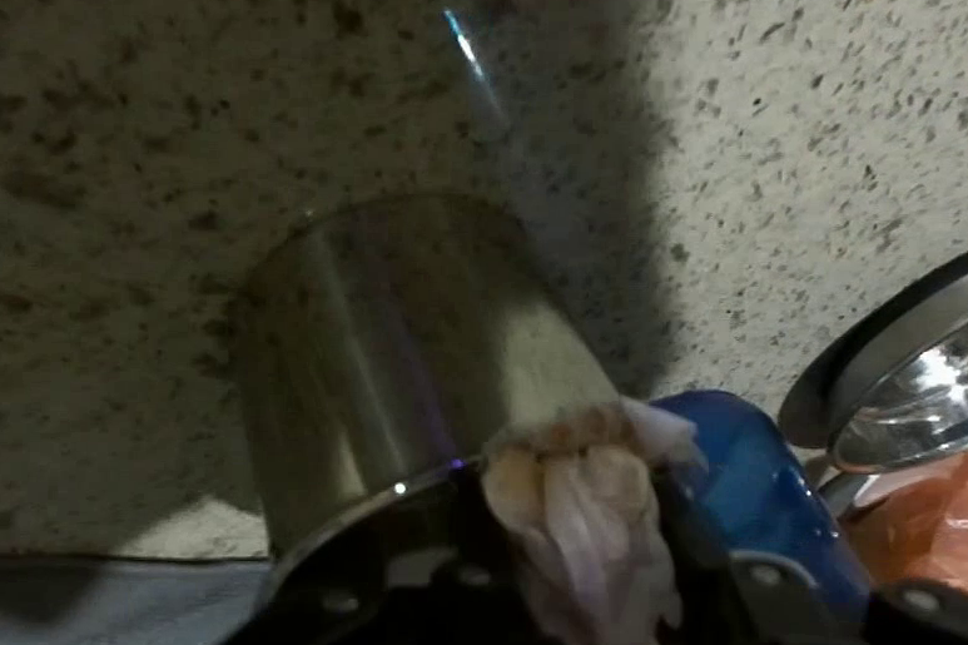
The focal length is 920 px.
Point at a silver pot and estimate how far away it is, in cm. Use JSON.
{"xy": [388, 356], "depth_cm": 18.3}
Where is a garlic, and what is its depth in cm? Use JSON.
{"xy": [590, 532], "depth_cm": 14.7}
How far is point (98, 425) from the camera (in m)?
0.251
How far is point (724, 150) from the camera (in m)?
0.233
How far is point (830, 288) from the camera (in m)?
0.304
